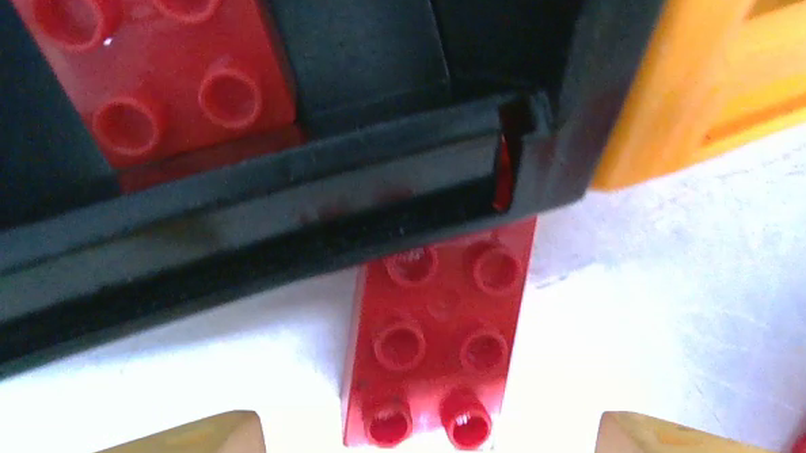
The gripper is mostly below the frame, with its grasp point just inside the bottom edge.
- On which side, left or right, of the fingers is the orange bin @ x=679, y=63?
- It's right for the orange bin @ x=679, y=63.
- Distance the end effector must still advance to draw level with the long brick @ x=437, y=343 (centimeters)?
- Around 1.8 cm to go.
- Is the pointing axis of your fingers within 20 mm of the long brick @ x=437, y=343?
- yes
